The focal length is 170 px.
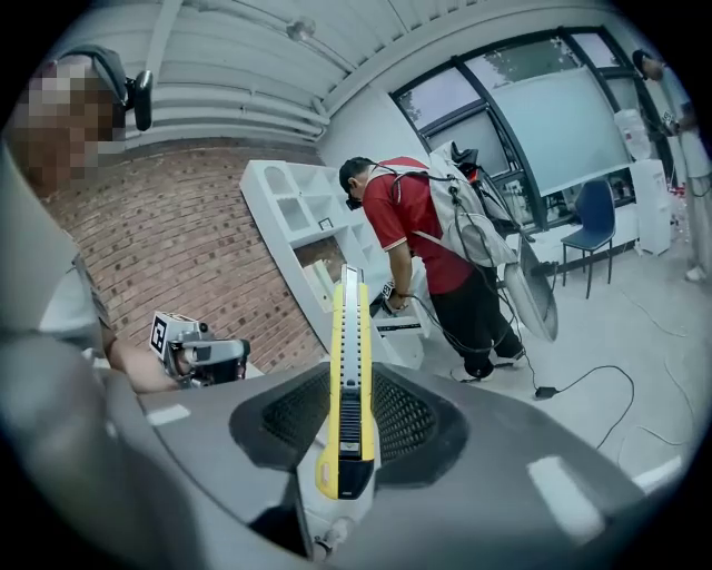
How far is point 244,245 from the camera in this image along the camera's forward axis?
1.051 m

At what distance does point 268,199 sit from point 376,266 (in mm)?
1115

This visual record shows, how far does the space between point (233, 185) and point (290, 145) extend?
3.363ft

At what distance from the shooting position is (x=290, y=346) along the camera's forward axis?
115.4 cm

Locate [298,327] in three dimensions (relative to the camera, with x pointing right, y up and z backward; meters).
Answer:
(-0.454, -0.345, -1.239)

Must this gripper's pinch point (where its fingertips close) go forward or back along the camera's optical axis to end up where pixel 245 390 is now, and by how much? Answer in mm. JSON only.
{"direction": "back", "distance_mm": 42}

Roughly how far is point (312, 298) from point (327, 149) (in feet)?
6.445

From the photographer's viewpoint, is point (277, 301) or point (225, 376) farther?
point (277, 301)

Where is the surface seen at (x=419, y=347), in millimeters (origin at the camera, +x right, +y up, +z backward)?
(498, -512, -1238)

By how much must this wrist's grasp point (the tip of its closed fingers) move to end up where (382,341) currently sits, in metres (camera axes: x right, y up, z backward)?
(0.149, -0.276, -0.815)

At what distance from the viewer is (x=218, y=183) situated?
37.11 inches

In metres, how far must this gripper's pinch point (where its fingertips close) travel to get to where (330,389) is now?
0.021

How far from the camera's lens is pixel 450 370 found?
3.426 ft

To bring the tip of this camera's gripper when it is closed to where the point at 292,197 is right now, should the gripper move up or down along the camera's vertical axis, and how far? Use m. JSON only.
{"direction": "up", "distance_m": 0.656}

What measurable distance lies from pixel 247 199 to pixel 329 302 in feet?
3.194

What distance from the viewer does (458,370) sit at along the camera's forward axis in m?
1.001

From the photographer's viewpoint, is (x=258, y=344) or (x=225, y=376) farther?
(x=258, y=344)

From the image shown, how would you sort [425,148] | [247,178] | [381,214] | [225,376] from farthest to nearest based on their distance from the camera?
1. [425,148]
2. [247,178]
3. [381,214]
4. [225,376]

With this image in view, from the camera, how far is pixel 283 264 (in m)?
1.104

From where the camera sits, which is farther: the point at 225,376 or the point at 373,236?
the point at 373,236

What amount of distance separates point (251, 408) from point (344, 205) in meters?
1.693

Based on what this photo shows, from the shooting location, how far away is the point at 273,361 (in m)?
1.030

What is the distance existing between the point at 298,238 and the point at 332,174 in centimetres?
97.9

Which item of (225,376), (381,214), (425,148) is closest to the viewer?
(225,376)

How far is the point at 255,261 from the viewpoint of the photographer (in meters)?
1.096

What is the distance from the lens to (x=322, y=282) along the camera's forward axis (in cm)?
111.3

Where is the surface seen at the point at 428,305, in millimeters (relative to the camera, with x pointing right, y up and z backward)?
(365, -113, -812)
